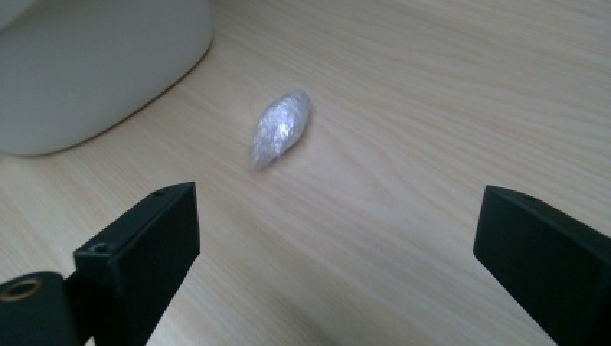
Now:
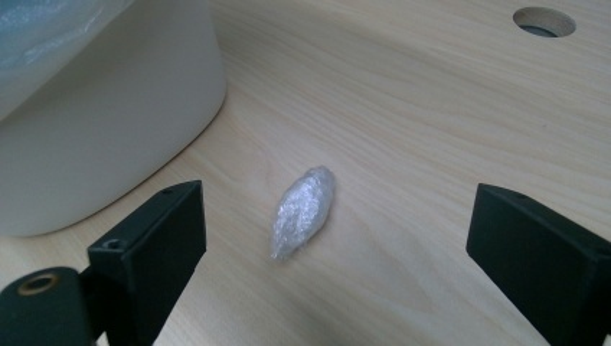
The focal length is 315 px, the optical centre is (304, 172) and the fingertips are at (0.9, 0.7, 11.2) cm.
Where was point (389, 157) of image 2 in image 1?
[361, 86]
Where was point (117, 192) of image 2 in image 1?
[114, 118]
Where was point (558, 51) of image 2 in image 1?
[534, 2]
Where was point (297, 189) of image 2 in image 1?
[276, 106]
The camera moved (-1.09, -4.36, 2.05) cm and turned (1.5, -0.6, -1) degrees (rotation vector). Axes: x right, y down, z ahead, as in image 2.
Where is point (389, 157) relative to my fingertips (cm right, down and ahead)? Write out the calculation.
In image 1: (361, 86)
Lens distortion: small
Without the rotation = (361, 86) rotated by (-1.5, 0.6, 1) degrees = (365, 96)
Parallax in y = 96 − 157 = -61 px
Pixels from centre = 96 − 172 = -76 px
Depth = (focal length × move down − pixels from centre × move ahead) ÷ parallax = (315 × (-4.36) − (-76) × 2.05) ÷ (-61) = (-1373.4 − (-155.8)) ÷ (-61) = -1217.6 ÷ (-61) = 20.0 cm
Right of the camera = (x − centre x) × depth ÷ focal length = (389 − 304) × 20.0 ÷ 315 = 5.4 cm
Down from the camera = (y − centre y) × depth ÷ focal length = (157 − 172) × 20.0 ÷ 315 = -1.0 cm
Offset = (right, down, depth) − fingertips = (5.4, -1.0, 20.0) − (0.9, 0.7, 11.2) = (4.5, -1.7, 8.8) cm
Between the fingers? no
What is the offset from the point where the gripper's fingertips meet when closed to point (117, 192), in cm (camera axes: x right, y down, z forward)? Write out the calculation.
In image 1: (114, 118)
Lens distortion: small
Without the rotation = (114, 118) rotated by (-1.5, 0.6, 1) degrees = (120, 124)
Parallax in y = 124 − 192 = -68 px
Pixels from centre = 124 − 172 = -48 px
Depth = (focal length × move down − pixels from centre × move ahead) ÷ parallax = (315 × (-4.36) − (-48) × 2.05) ÷ (-68) = (-1373.4 − (-98.4)) ÷ (-68) = -1275 ÷ (-68) = 18.8 cm
Right of the camera ≈ -11.4 cm
Down from the camera ≈ 1.2 cm
Offset = (right, down, depth) − fingertips = (-11.4, 1.2, 18.8) − (0.9, 0.7, 11.2) = (-12.3, 0.5, 7.6) cm
Between the fingers? no
